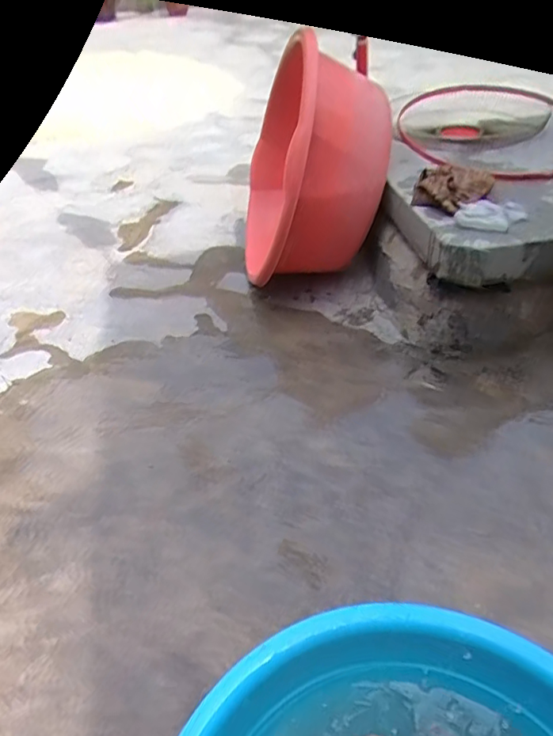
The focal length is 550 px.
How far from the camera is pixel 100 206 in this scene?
189.2cm

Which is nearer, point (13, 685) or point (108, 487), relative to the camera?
point (13, 685)

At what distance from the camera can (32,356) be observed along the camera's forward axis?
1.24 m

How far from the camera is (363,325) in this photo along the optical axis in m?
1.25

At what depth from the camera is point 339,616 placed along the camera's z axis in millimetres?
562

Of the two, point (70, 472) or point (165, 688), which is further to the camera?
point (70, 472)

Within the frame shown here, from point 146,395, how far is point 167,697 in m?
0.57

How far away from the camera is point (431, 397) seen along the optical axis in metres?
1.05

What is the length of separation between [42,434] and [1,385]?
21.5 cm

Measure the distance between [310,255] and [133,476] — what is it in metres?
0.70

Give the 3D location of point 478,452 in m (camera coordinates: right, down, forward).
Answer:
(0.346, 0.144, 0.935)

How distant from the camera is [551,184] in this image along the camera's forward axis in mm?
1130

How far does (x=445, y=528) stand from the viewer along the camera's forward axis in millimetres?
829

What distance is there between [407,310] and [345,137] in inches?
14.49

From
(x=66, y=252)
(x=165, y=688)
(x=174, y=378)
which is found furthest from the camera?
(x=66, y=252)

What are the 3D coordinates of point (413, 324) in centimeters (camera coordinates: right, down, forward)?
(28.5, -9.2, 114.2)

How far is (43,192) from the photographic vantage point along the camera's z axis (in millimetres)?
2016

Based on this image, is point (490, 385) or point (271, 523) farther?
point (490, 385)

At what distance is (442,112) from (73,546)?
1.60m

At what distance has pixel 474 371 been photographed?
3.624 feet

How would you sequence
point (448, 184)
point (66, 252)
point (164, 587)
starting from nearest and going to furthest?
point (164, 587), point (448, 184), point (66, 252)

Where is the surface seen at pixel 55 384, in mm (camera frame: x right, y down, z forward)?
(-466, 34, 1152)

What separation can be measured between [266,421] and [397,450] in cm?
24.6
